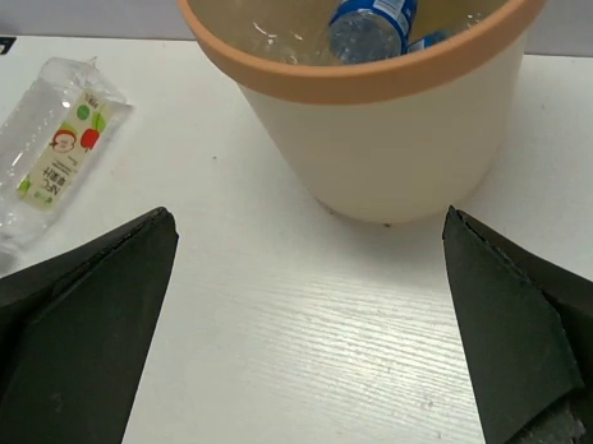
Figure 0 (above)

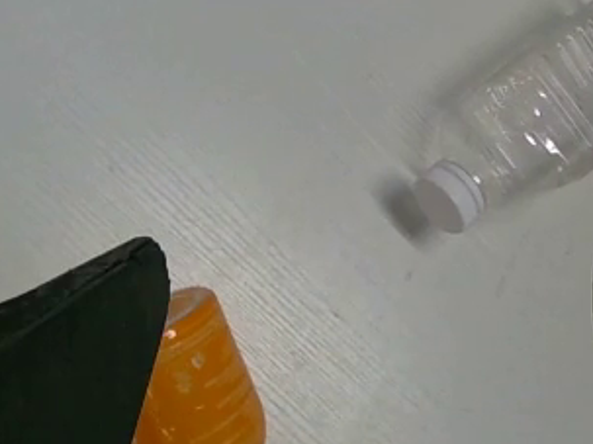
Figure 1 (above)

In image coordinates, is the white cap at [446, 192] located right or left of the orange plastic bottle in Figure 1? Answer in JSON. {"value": "right"}
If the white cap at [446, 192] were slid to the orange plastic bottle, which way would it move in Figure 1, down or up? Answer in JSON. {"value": "down"}
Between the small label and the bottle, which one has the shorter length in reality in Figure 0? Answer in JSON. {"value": "small label"}
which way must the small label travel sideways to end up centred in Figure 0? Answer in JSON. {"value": "right"}
